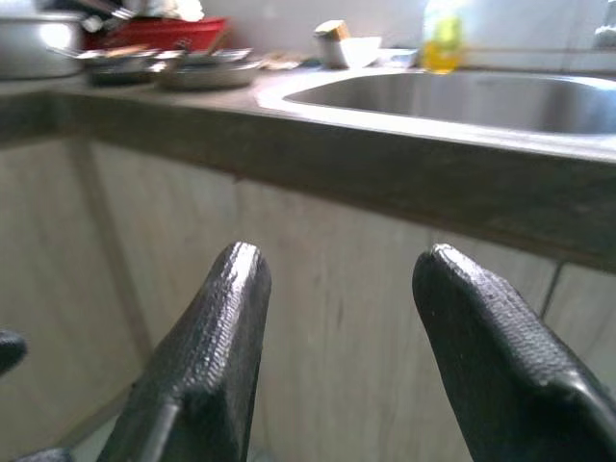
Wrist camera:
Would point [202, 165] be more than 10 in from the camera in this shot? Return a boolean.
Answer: true
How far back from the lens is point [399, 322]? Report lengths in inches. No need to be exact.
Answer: 18 in
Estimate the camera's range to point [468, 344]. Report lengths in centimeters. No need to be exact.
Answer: 7 cm
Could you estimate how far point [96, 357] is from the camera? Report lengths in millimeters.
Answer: 919 mm
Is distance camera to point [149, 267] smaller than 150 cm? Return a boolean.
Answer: true
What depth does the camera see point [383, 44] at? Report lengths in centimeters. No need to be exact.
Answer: 86 cm
